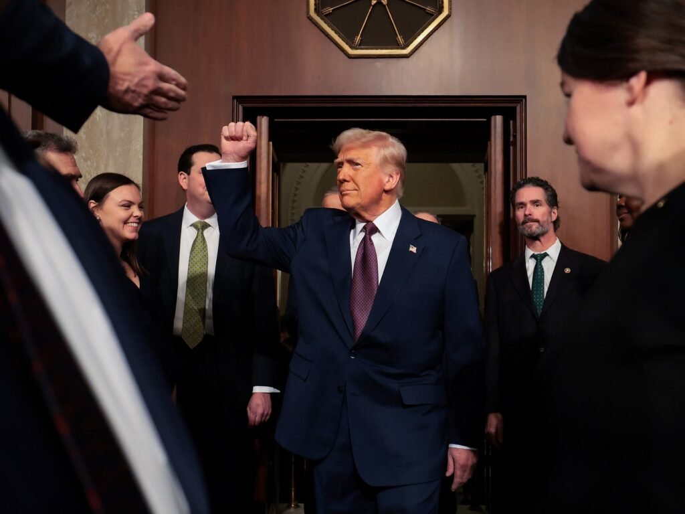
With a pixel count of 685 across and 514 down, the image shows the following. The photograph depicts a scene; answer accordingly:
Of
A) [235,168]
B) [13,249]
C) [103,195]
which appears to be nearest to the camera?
[13,249]

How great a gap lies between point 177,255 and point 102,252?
2895mm

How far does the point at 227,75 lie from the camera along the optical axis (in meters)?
4.09

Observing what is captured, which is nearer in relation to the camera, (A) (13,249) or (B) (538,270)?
(A) (13,249)

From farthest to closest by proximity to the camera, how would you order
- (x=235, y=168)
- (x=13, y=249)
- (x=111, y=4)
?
1. (x=111, y=4)
2. (x=235, y=168)
3. (x=13, y=249)

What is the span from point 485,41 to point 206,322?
7.32 feet

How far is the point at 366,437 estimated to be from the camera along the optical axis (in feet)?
8.54

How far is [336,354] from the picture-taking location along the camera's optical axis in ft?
8.80

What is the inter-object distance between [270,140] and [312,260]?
1.69 metres

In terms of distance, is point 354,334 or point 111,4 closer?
point 354,334

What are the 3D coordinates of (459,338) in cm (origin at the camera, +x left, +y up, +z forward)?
(-44, -31, 272)

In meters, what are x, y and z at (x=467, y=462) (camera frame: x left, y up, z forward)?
(-0.47, -0.77, 2.70)

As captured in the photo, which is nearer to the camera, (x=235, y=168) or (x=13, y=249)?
(x=13, y=249)

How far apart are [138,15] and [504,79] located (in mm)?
2054

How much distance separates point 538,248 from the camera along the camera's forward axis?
12.2 feet

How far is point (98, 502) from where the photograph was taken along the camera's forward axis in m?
0.44

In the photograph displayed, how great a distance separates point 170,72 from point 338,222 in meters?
2.03

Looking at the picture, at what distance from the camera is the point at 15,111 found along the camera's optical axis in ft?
9.99

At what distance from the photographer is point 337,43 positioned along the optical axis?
408cm

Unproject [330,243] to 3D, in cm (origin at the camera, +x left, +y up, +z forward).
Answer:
(5, 5, 286)

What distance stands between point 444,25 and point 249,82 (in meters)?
1.16

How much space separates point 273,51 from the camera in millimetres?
4090

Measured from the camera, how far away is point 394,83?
13.4 ft
